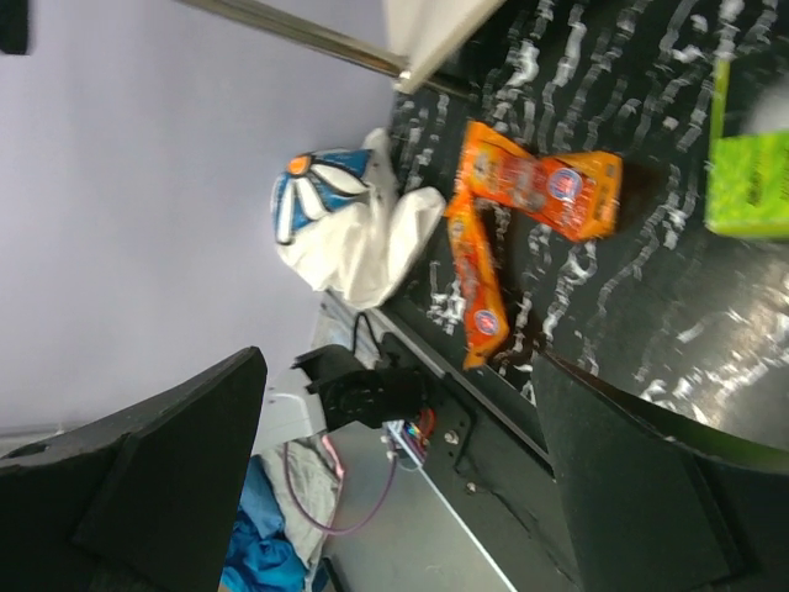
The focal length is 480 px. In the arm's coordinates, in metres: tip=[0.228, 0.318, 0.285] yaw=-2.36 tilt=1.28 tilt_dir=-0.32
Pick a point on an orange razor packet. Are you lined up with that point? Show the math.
Orange razor packet: pixel (486, 326)
Spot straight below the gripper: (765, 364)
Gap right in the image ≈ -0.219 m
Gap up in the image ≈ 0.043 m
Image right, in the arm's axes = (cos(yaw), sin(yaw)) = (cos(-2.36), sin(-2.36)) = (-0.710, -0.704)
Image up, in the arm's axes = (-sin(yaw), cos(yaw)) = (0.704, -0.710)
Move = gap right · image right + gap up · image up = -0.219 · (-0.710, -0.704) + 0.043 · (0.704, -0.710) = (0.186, 0.124) m
Target = tip + move = (0.228, 0.318) + (0.186, 0.124) = (0.414, 0.442) m
Length of the move = √(0.186² + 0.124²) = 0.224 m
Lined up (within 0.02 m)? 0.224 ≥ 0.02, so no
